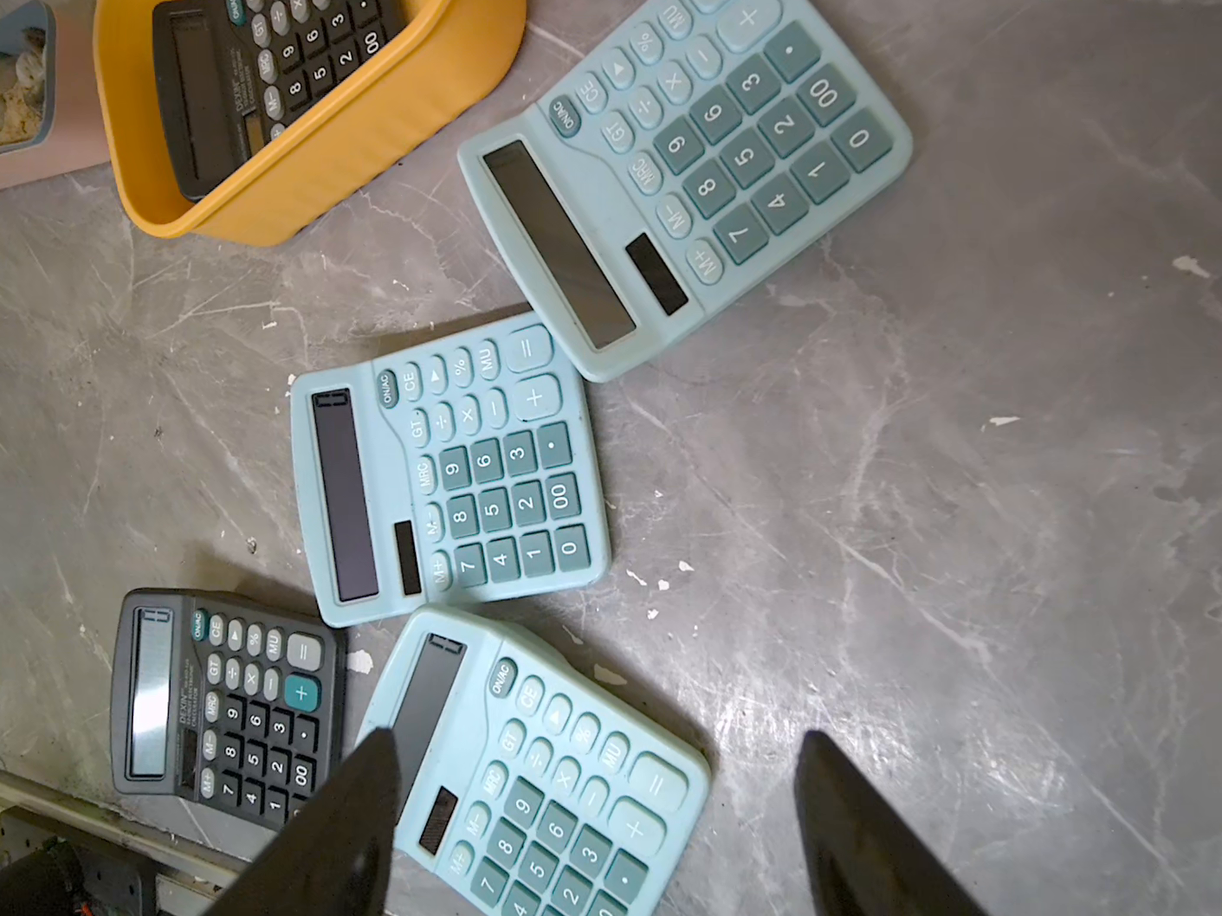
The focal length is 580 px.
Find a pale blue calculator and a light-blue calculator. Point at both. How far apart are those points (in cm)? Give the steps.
Pale blue calculator: at (722, 134), depth ~ 23.5 cm
Light-blue calculator: at (555, 795), depth ~ 26.0 cm
Gap in the image plane ~ 27.2 cm
Depth gap = 26.0 - 23.5 = 2.5 cm
Straight-line distance = sqrt(gap in the image plane**2 + depth gap**2) = sqrt(27.2**2 + 2.5**2) = 27.3 cm
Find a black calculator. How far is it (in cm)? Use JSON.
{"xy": [255, 48], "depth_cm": 33.6}
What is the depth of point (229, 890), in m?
0.064
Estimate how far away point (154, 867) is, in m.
0.409
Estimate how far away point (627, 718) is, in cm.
25.1
